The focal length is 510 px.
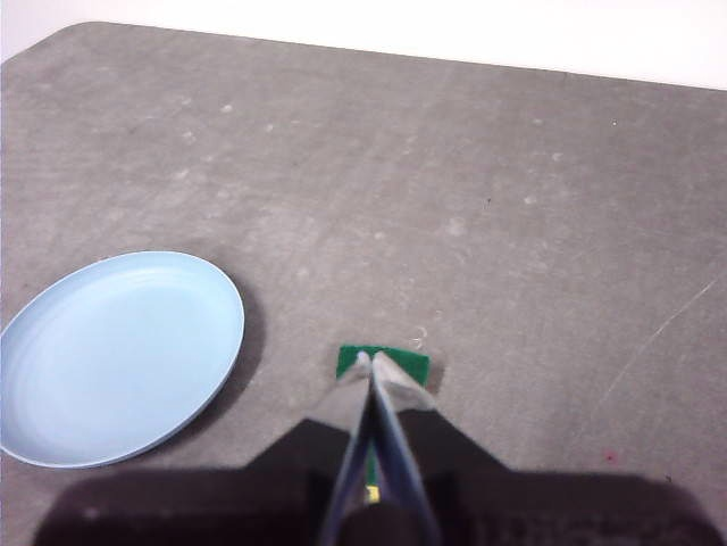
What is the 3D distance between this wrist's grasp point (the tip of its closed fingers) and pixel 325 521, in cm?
6.3

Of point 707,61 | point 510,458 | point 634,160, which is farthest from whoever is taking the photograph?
point 707,61

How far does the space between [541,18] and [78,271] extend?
0.609 meters

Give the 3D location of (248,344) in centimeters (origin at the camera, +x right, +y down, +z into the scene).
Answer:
(-10.4, 6.1, 42.8)

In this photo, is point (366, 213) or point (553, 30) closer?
point (366, 213)

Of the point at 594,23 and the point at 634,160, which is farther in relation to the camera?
the point at 594,23

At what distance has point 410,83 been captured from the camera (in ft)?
2.298

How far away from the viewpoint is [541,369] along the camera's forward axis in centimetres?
39.5

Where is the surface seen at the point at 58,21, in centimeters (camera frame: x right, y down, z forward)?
(-55.2, -44.0, 89.8)

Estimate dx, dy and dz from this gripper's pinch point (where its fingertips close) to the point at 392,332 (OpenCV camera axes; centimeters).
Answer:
(1.7, 2.5, 29.3)

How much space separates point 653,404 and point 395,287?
218 millimetres

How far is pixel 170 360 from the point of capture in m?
0.411

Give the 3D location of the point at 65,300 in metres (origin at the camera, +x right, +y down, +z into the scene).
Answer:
(-0.264, 0.025, 0.442)

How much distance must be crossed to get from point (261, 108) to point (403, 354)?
0.443 m

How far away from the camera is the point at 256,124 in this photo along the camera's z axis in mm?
652

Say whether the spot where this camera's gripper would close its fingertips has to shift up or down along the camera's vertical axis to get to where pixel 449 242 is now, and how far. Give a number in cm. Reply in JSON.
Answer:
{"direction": "up", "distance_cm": 5.3}

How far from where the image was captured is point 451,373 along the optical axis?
0.398 metres

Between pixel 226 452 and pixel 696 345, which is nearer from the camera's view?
pixel 226 452

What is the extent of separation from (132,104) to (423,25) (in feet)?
1.360

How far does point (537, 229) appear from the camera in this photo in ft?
1.629

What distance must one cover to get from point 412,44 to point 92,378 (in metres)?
0.602

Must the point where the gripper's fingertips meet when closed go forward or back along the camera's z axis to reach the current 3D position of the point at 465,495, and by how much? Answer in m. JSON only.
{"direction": "back", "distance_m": 0.078}

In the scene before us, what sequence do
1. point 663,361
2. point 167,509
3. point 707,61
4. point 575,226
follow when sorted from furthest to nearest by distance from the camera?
1. point 707,61
2. point 575,226
3. point 663,361
4. point 167,509

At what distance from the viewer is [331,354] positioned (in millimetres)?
417

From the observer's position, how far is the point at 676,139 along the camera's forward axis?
57.9 cm

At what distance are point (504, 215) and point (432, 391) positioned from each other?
21.2 cm

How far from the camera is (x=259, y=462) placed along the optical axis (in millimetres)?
81
